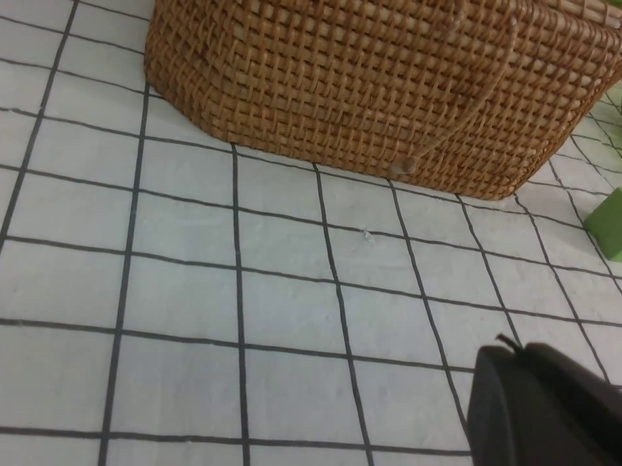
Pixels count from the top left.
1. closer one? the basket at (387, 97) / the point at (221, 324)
point at (221, 324)
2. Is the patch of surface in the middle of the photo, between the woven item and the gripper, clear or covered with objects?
It is mostly clear, with only a tiny speck on it.
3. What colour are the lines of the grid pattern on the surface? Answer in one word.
Black
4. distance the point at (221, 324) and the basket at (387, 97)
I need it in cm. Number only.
14.3
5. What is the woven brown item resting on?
It is resting on a white surface with a grid of dark lines.
